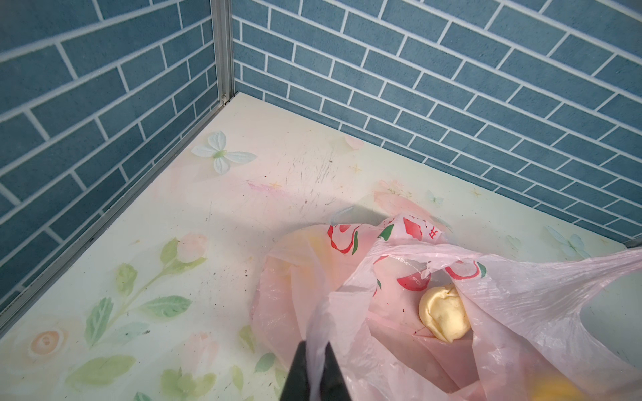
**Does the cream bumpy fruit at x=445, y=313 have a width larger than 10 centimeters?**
nope

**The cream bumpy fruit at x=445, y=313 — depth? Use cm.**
30.1 centimeters

